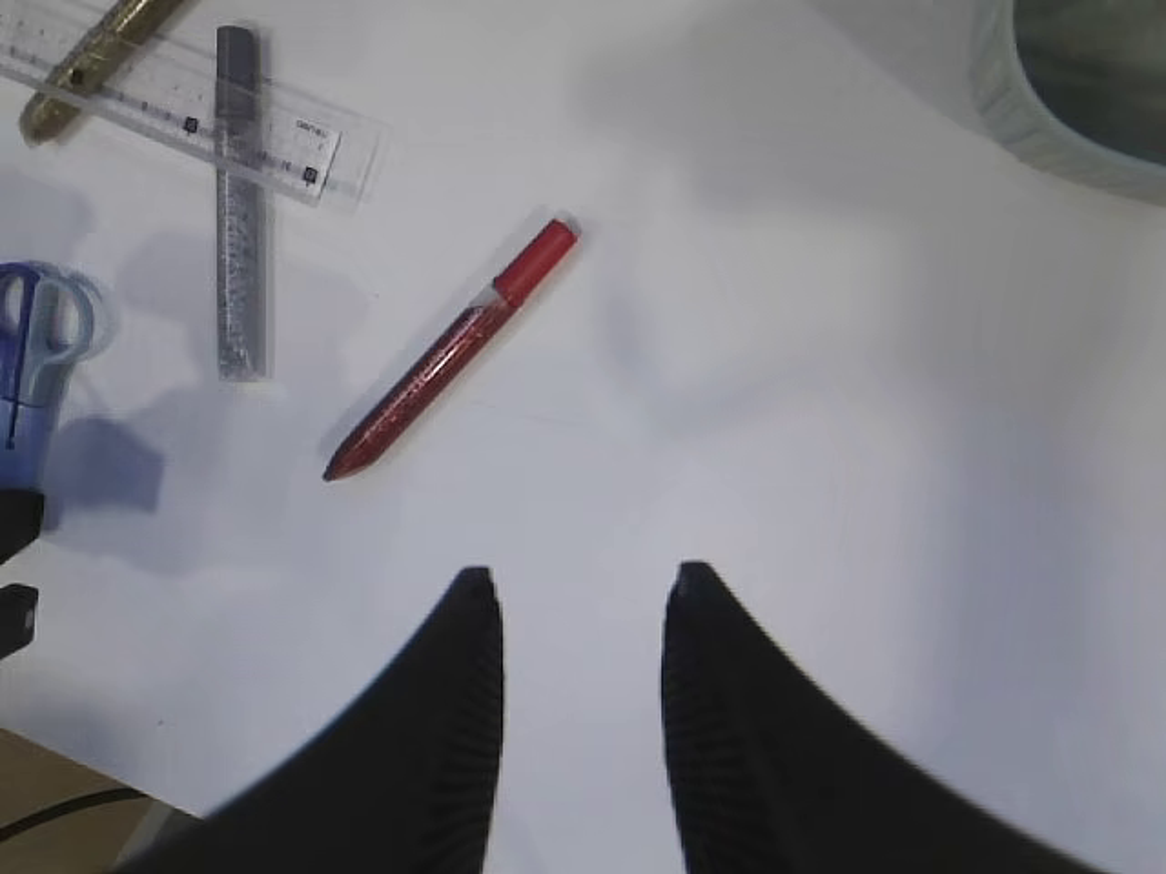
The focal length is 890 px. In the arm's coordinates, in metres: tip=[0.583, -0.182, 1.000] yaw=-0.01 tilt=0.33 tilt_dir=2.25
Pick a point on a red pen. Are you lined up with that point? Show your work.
Red pen: pixel (516, 283)
Spot straight below the gripper: (687, 375)
Offset right in the picture ≈ -0.060 m
Offset up in the picture ≈ 0.032 m
Picture right, in the arm's axes = (cos(yaw), sin(yaw)) = (cos(-0.01), sin(-0.01)) = (1.000, -0.010)
Picture up, in the arm's axes = (-sin(yaw), cos(yaw)) = (0.010, 1.000)
Move = offset right × picture right + offset up × picture up = -0.060 × (1.000, -0.010) + 0.032 × (0.010, 1.000) = (-0.060, 0.033) m
New position = tip + move = (0.583, -0.182) + (-0.060, 0.033) = (0.523, -0.149) m
Distance to move = √((-0.060)² + 0.033²) = 0.068 m
Lined up (within 0.02 m)? 0.068 ≥ 0.02, so no
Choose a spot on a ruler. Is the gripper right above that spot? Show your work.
Ruler: pixel (317, 153)
Spot straight below the gripper: (687, 375)
Offset right in the picture ≈ -0.140 m
Offset up in the picture ≈ 0.079 m
Picture right, in the arm's axes = (cos(yaw), sin(yaw)) = (cos(-0.01), sin(-0.01)) = (1.000, -0.010)
Picture up, in the arm's axes = (-sin(yaw), cos(yaw)) = (0.010, 1.000)
Move = offset right × picture right + offset up × picture up = -0.140 × (1.000, -0.010) + 0.079 × (0.010, 1.000) = (-0.139, 0.080) m
New position = tip + move = (0.583, -0.182) + (-0.139, 0.080) = (0.444, -0.102) m
Distance to move = √((-0.139)² + 0.080²) = 0.160 m
Lined up (within 0.02 m)? 0.160 ≥ 0.02, so no
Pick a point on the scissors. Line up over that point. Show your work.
Scissors: pixel (46, 341)
Spot straight below the gripper: (687, 375)
Offset right in the picture ≈ -0.262 m
Offset up in the picture ≈ 0.005 m
Picture right, in the arm's axes = (cos(yaw), sin(yaw)) = (cos(-0.01), sin(-0.01)) = (1.000, -0.010)
Picture up, in the arm's axes = (-sin(yaw), cos(yaw)) = (0.010, 1.000)
Move = offset right × picture right + offset up × picture up = -0.262 × (1.000, -0.010) + 0.005 × (0.010, 1.000) = (-0.262, 0.008) m
New position = tip + move = (0.583, -0.182) + (-0.262, 0.008) = (0.321, -0.174) m
Distance to move = √((-0.262)² + 0.008²) = 0.262 m
Lined up before the move (within 0.02 m)? 0.262 ≥ 0.02, so no
